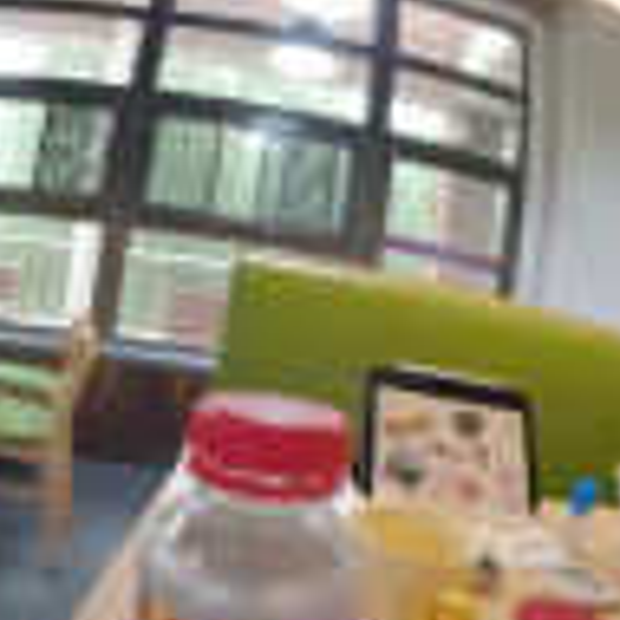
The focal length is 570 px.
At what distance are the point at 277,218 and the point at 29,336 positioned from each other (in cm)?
144.0

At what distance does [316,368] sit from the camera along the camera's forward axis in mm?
1343

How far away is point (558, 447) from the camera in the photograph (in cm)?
135.5

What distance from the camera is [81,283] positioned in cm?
288.0

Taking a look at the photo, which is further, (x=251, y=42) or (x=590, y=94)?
(x=251, y=42)

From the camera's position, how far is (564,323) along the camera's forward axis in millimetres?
1370

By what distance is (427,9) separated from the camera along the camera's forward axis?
314.9 cm

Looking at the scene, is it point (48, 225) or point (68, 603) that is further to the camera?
point (48, 225)

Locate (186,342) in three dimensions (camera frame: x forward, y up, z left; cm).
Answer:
(303.1, -16.8, 66.6)

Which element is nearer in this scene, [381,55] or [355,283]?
[355,283]

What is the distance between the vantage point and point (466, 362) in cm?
134.3

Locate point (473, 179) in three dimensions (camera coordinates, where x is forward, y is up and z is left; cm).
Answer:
(322.9, 79.2, -97.1)

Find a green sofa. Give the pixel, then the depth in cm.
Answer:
(479, 323), 134.4 cm

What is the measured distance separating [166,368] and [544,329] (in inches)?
75.57

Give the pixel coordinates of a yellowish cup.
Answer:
(420, 558)

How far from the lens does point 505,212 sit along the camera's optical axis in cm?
327.4

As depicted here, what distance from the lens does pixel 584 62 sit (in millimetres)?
2592

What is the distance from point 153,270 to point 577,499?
2692mm

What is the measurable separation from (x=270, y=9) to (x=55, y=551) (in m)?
2.999
